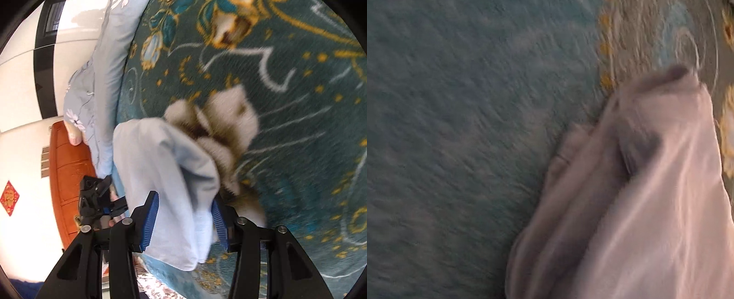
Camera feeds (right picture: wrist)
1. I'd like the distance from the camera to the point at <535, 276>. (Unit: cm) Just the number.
10.5
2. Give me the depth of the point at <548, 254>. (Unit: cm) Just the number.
10.8
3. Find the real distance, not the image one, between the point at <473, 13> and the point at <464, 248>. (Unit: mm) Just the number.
76
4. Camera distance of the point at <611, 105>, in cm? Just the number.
13.9
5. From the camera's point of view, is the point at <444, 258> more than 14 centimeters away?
No.
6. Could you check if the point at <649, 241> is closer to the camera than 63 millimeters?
No.
